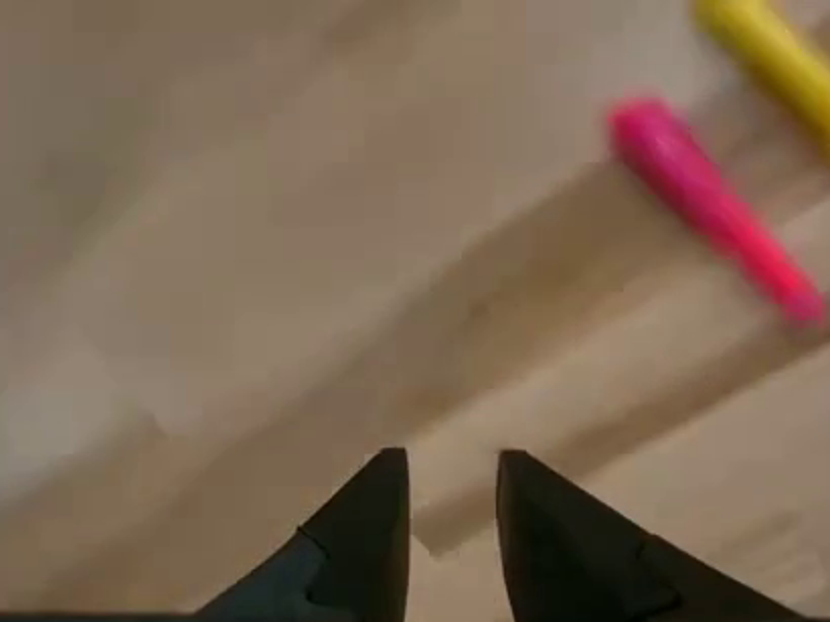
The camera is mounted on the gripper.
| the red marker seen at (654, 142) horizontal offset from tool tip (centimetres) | right by 5.8 |
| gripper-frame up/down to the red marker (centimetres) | up by 5.3 |
